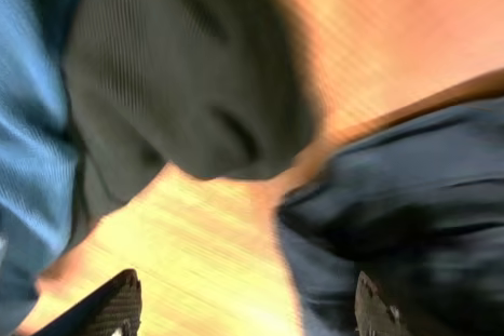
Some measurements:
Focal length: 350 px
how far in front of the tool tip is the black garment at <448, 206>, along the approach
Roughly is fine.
I'd say 2 inches.
